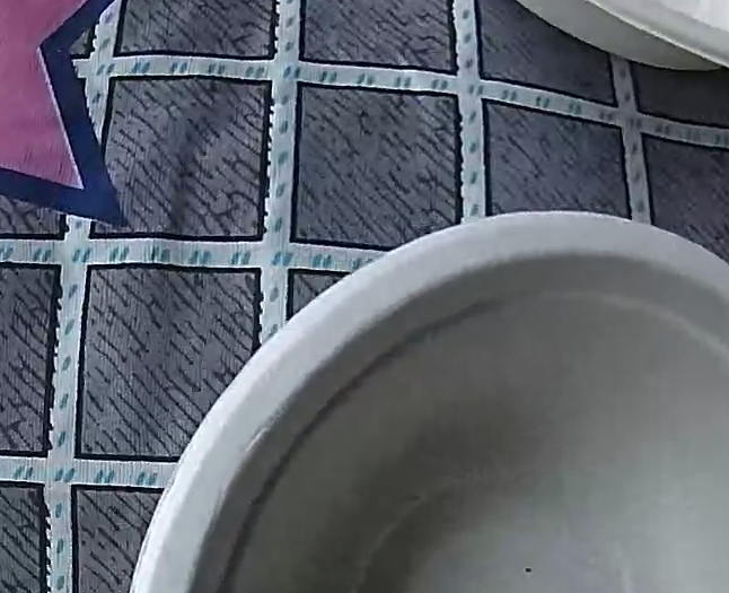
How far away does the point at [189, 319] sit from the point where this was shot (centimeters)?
14.4 centimeters from the camera.
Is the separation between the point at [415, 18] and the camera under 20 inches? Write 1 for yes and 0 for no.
1
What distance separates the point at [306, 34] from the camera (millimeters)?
Its depth is about 166 millimeters.
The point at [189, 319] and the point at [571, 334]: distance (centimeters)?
7.7 centimeters or so.
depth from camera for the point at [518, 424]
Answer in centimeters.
I'd estimate 12.7 centimeters.
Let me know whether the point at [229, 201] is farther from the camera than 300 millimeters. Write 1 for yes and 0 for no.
0
